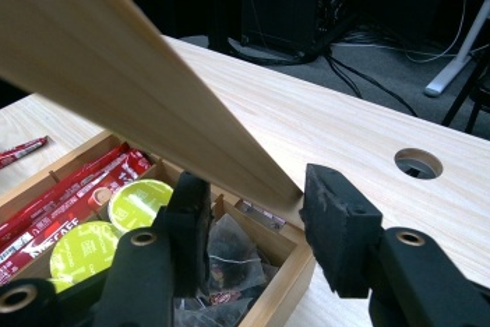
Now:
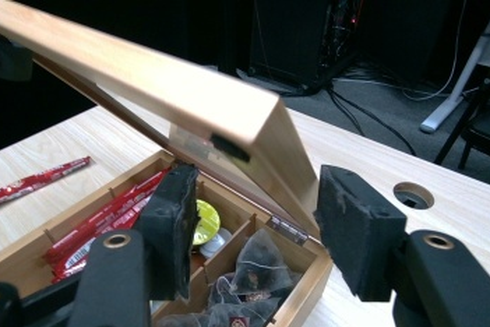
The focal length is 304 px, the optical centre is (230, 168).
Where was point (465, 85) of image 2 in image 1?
[473, 44]
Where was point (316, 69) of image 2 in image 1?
[312, 33]
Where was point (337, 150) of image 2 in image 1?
[329, 115]
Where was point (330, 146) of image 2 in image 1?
[323, 111]
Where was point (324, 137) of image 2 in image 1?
[315, 101]
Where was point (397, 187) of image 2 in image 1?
[399, 155]
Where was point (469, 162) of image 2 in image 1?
[477, 126]
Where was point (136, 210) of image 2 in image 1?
[79, 195]
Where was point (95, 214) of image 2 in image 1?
[32, 203]
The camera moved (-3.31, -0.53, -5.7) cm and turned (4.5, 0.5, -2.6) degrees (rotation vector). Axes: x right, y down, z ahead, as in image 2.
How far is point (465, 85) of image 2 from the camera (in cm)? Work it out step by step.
In image 1: (473, 44)
Lens distortion: small
With the camera's turn undone = (473, 44) rotated by (-4.5, -0.5, 2.6) degrees = (467, 82)
Disparity in y = 82 - 85 = -3 px, too small to triangulate
Estimated depth ≈ 165.4 cm
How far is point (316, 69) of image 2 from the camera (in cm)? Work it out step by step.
In image 1: (312, 33)
Lens distortion: small
With the camera's turn undone = (312, 33) rotated by (-4.5, -0.5, 2.6) degrees = (312, 65)
Disparity in x = 312 - 316 = -4 px, too small to triangulate
Estimated depth ≈ 175.1 cm
